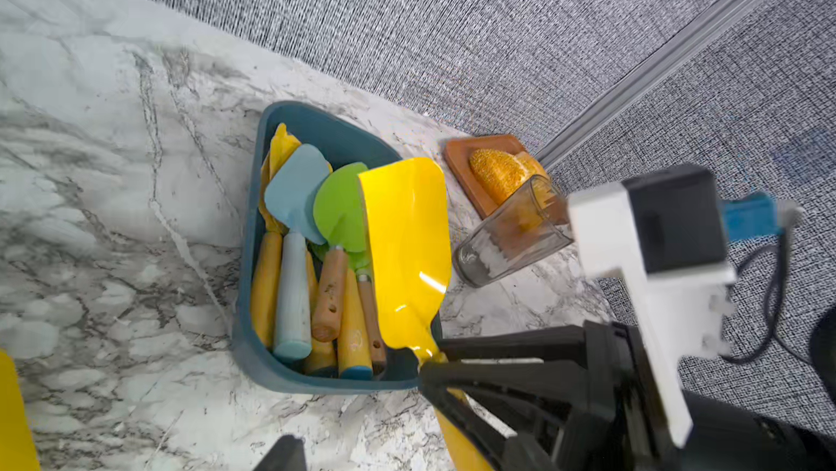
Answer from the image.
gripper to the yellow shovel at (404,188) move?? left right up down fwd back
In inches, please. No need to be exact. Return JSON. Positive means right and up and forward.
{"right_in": 0, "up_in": 1, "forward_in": 4}
